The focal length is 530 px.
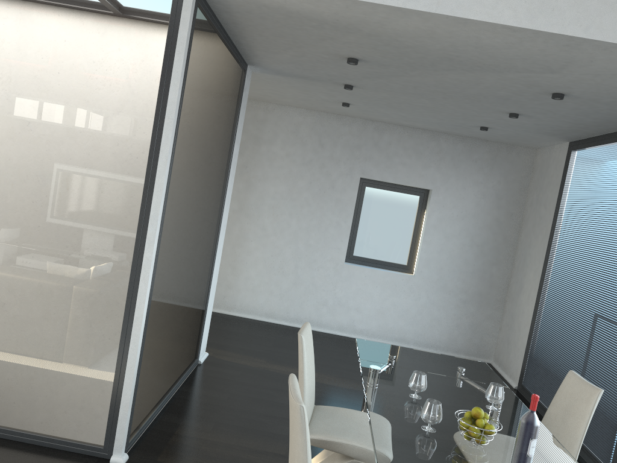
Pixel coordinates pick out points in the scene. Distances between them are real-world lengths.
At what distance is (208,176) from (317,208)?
2.84m

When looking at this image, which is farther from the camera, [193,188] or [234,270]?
[234,270]

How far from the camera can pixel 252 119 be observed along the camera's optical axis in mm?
6630

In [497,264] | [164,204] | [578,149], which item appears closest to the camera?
[164,204]

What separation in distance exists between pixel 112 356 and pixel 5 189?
3.65 feet

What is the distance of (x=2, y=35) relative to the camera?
294cm

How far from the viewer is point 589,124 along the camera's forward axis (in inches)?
181

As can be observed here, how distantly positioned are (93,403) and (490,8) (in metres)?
3.02

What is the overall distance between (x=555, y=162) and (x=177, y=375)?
4.52 metres

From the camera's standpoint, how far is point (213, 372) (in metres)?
4.71

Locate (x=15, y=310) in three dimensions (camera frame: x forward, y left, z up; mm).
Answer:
(3038, 1666, -450)

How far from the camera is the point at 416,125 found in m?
6.33

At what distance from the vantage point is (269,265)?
22.1 ft

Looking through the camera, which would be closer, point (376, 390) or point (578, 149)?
point (376, 390)

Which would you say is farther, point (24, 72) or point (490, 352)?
point (490, 352)

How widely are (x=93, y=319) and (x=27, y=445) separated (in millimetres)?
830

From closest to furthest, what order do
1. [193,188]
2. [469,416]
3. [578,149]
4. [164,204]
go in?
1. [469,416]
2. [164,204]
3. [193,188]
4. [578,149]

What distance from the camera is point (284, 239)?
671cm

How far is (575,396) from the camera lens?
2.93 m

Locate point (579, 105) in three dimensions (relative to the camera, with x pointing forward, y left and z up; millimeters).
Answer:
(4016, -2040, 944)

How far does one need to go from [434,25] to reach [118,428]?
2843mm

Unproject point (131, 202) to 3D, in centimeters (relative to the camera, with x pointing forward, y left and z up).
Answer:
(297, 98, 16)

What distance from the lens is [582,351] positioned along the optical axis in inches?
180
